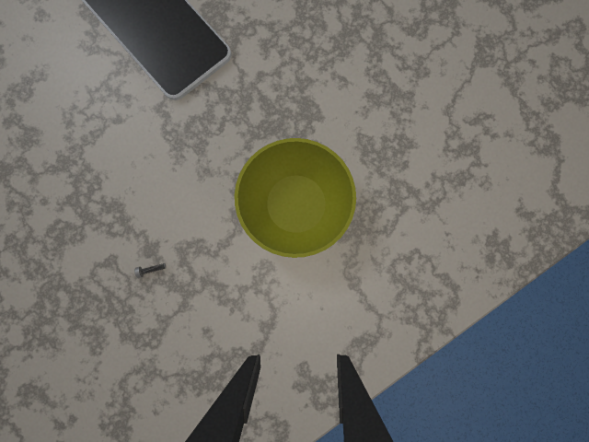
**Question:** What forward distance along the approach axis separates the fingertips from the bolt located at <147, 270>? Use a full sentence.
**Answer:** The fingertips would draw even with the bolt located at <147, 270> after a forward move of 20.3 centimeters.

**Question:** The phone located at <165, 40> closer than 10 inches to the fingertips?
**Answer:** No.

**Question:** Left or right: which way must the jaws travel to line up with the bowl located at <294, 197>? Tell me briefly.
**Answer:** The bowl located at <294, 197> lies to the gripper's left.

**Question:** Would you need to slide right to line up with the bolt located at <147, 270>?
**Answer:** No.

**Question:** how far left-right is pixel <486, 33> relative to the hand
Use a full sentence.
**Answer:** Measured sideways from the fingers, the position of pixel <486, 33> is 16.7 centimeters to the right.

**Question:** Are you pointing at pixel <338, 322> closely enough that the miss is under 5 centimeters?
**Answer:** No.

